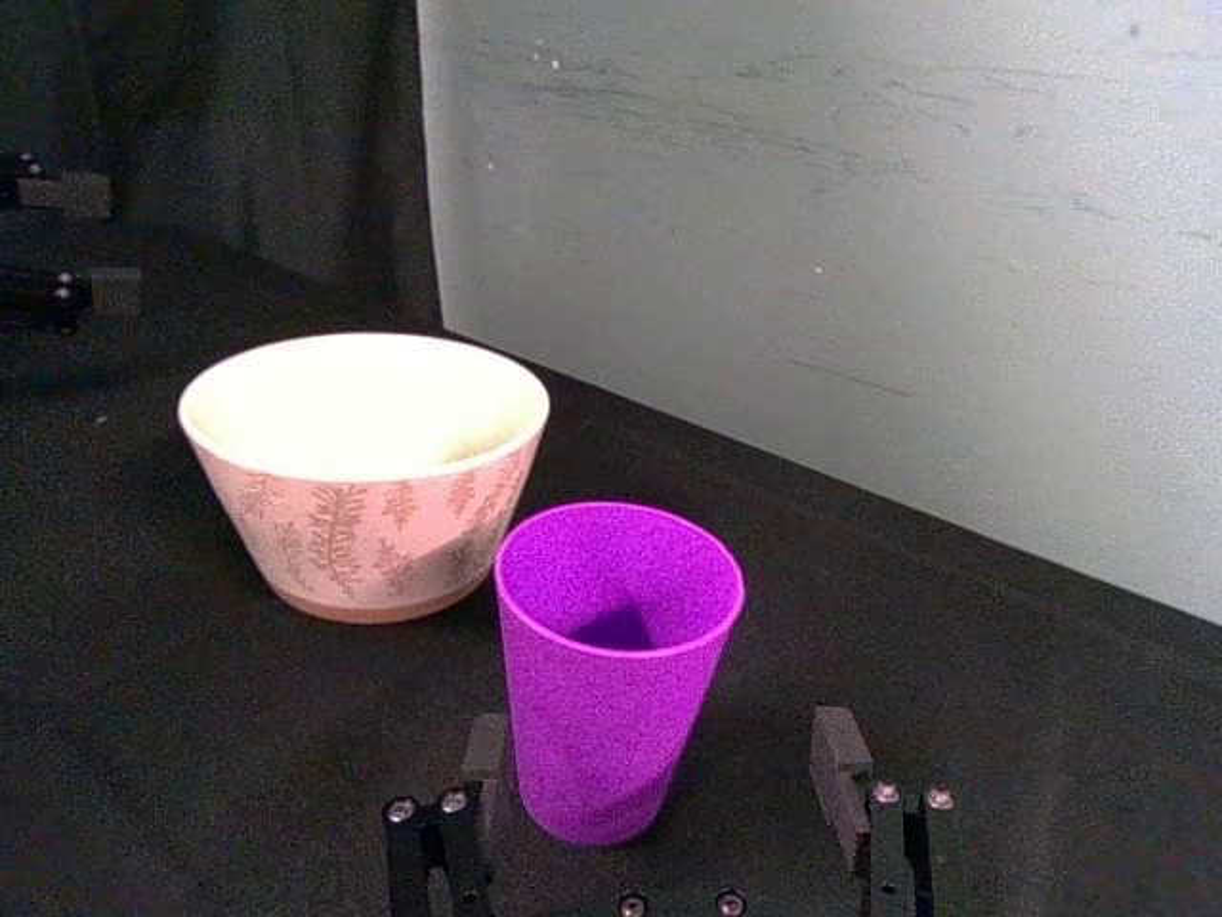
**Question:** Need to know how long the purple cup is before moving on.
**Answer:** 97 mm

**Question:** The purple cup: how wide?
**Answer:** 55 mm

